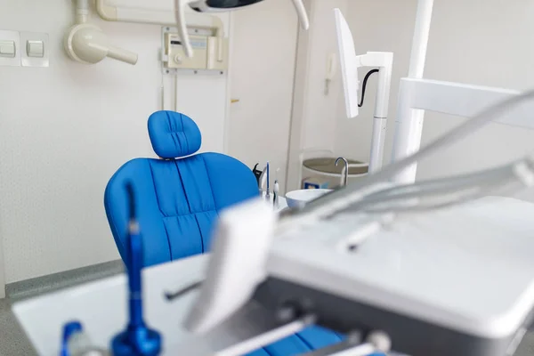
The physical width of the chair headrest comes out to 0.22 m.
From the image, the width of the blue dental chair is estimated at 0.59 m.
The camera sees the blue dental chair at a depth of 3.05 m.
